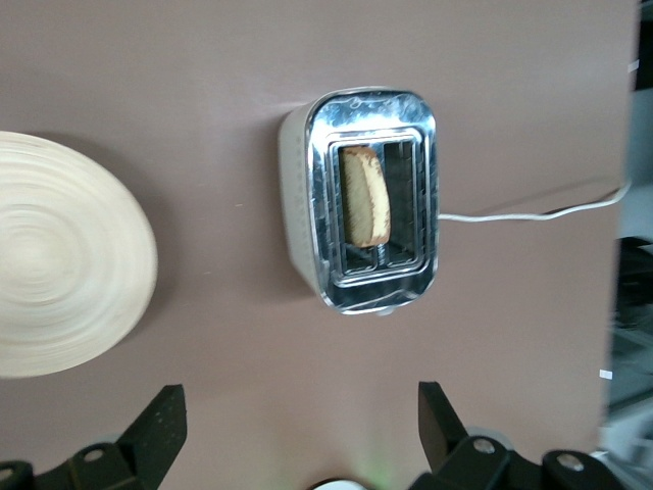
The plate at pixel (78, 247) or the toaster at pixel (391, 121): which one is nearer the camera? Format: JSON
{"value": "toaster"}
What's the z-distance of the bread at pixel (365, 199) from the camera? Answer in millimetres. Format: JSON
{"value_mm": 398}
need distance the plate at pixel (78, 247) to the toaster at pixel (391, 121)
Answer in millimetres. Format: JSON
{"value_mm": 415}
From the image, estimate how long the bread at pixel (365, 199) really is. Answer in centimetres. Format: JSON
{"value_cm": 10.4}
